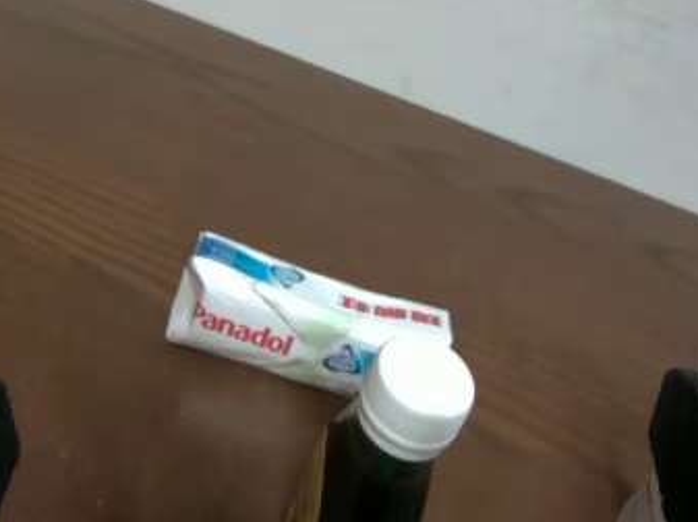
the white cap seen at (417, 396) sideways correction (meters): 0.028 to the right
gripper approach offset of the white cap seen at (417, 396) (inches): 2.6
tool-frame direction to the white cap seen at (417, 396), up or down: down
